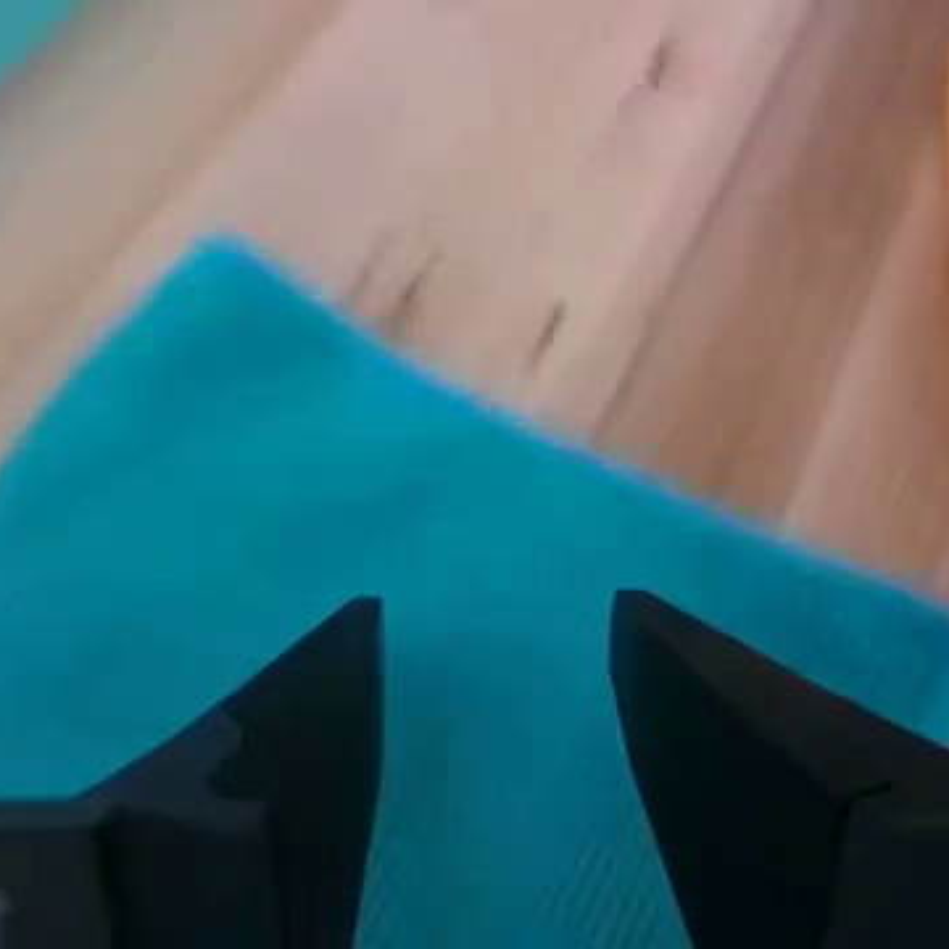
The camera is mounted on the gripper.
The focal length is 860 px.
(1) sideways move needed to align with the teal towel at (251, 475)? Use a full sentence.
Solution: Laterally, the teal towel at (251, 475) lies away from the gripper tips by 3.8 cm to the left.
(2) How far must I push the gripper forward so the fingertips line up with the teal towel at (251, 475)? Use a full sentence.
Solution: The approach depth from the fingertips to the teal towel at (251, 475) is about 3.9 cm.
